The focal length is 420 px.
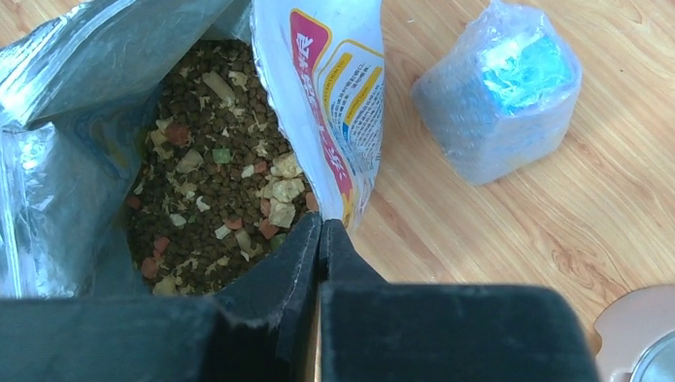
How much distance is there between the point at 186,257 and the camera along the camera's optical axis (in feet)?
1.077

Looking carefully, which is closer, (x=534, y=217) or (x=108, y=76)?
(x=108, y=76)

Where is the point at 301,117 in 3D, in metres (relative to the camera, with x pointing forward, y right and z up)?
(0.149, -0.013, 0.027)

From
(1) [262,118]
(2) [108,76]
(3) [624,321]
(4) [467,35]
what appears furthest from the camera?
(3) [624,321]

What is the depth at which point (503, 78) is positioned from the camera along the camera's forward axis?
0.649 ft

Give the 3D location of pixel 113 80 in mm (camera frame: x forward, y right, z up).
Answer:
(170, -93, 46)

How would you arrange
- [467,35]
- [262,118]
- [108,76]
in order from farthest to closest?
[262,118], [467,35], [108,76]

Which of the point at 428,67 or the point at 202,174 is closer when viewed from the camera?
the point at 202,174

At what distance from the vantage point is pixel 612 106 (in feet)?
1.227

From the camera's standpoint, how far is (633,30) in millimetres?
369

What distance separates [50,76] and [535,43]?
202 millimetres

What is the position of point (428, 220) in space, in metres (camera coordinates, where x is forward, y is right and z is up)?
(0.408, 0.089, -0.028)

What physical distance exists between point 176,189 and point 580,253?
0.359 m

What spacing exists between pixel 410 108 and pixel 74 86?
31.0 centimetres

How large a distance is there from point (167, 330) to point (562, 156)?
1.369 ft

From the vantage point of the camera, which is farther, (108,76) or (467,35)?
(467,35)

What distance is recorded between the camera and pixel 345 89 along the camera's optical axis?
0.710 ft

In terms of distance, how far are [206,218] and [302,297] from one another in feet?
0.849

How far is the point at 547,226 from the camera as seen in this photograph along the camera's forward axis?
1.271ft

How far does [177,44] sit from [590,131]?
36.3 cm

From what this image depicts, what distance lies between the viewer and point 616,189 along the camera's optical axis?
37.5 cm

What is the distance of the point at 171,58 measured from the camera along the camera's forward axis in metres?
0.186

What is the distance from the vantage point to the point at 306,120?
151mm
